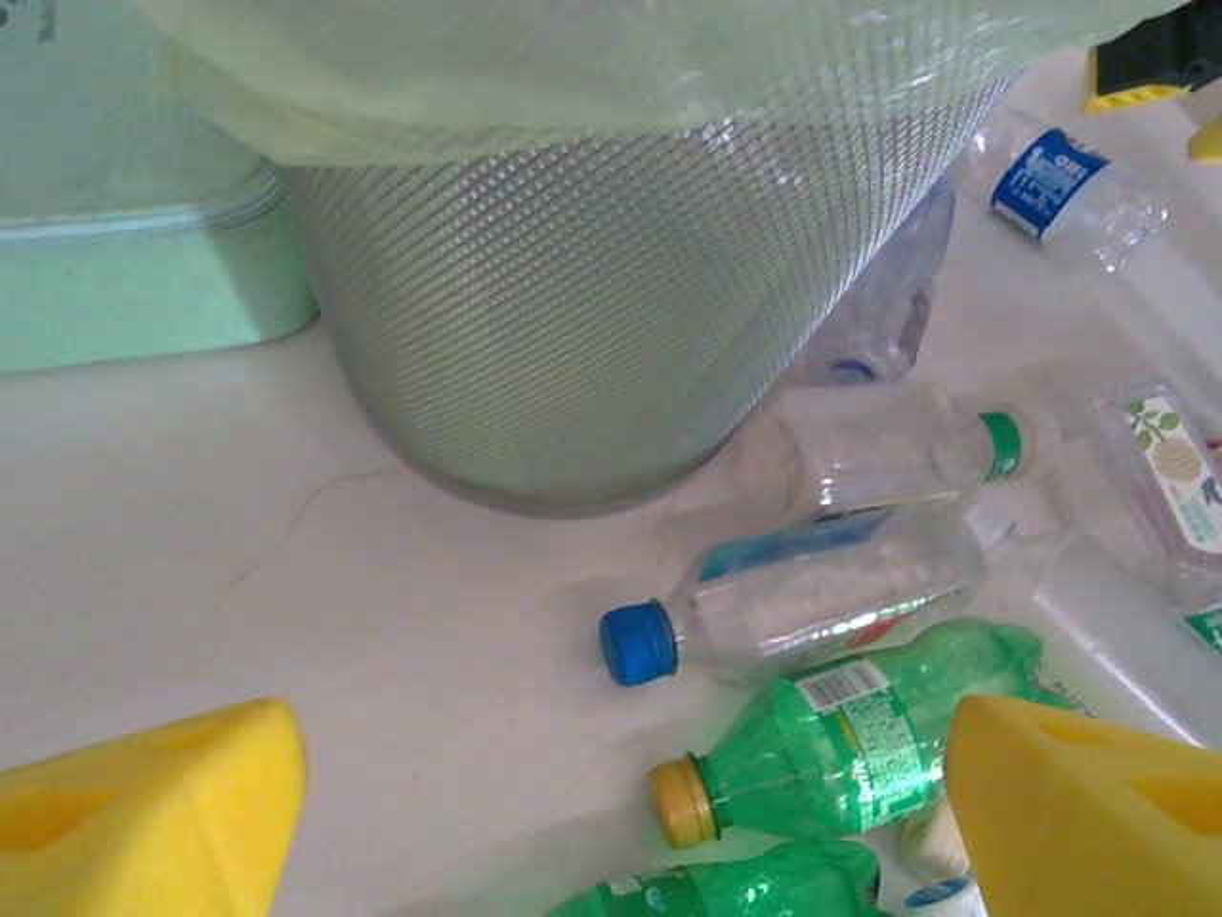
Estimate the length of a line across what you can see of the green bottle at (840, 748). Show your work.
Actual size ≈ 15.7 cm
Endpoints: (657, 811), (1036, 681)
Apparent size = √((1036 - 657)² + (811 - 681)²) = 401 px
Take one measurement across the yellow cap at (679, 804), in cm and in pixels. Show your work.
Actual size ≈ 1.9 cm
Endpoints: (656, 812), (707, 795)
Apparent size = √((707 - 656)² + (812 - 795)²) = 54 px
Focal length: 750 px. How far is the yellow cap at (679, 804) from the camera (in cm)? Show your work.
Depth = focal length · actual size / apparent size = 750 · 1.9 / 54 = 26.4 cm
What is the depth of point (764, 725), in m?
0.27
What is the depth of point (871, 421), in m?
0.34
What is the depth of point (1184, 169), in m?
0.58
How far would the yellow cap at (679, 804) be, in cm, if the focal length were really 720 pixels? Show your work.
Depth = focal length · actual size / apparent size = 720 · 1.9 / 54 = 25.3 cm
